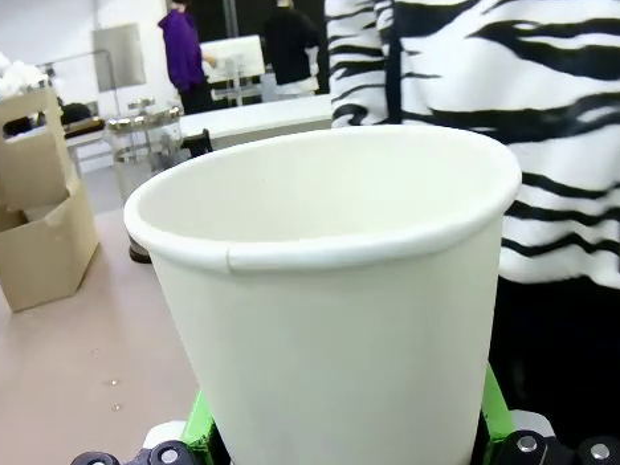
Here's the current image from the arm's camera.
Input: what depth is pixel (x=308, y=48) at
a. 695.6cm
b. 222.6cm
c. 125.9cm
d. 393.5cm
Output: d. 393.5cm
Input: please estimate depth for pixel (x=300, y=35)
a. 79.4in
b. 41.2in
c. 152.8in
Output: c. 152.8in
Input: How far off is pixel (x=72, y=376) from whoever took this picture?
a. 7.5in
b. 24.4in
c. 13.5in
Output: c. 13.5in
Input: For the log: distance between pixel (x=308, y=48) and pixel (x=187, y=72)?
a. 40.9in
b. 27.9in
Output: a. 40.9in
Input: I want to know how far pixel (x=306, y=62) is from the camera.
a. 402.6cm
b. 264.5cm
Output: a. 402.6cm
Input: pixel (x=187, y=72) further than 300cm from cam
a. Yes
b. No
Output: a. Yes
